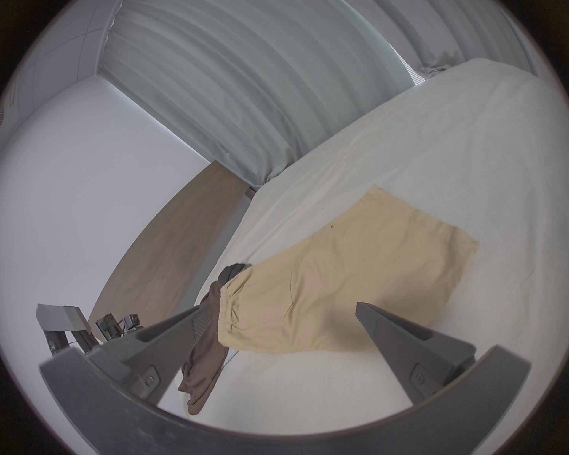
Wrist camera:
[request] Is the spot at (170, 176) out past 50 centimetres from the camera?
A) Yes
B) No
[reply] A) Yes
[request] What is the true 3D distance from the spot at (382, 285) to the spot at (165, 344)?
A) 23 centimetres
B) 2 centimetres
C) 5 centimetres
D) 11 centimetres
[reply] A) 23 centimetres
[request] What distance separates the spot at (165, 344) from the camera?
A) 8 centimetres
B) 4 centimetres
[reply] B) 4 centimetres
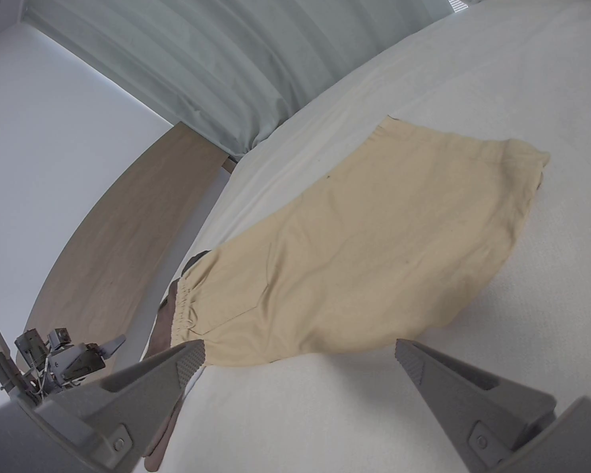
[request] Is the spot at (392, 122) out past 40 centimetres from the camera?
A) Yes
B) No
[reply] B) No
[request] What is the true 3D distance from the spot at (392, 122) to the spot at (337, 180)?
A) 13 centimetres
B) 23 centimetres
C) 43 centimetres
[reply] A) 13 centimetres
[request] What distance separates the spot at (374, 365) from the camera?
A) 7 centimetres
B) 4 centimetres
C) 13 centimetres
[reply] C) 13 centimetres
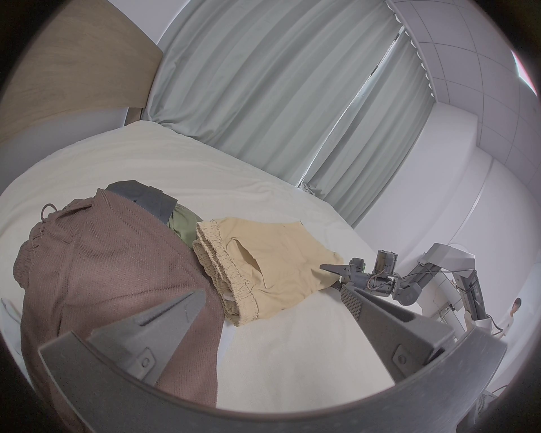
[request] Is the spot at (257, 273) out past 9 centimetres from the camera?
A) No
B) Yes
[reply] B) Yes
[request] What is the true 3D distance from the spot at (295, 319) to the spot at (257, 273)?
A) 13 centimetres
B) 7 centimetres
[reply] A) 13 centimetres
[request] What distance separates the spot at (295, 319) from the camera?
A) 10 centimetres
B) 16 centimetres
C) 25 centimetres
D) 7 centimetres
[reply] C) 25 centimetres
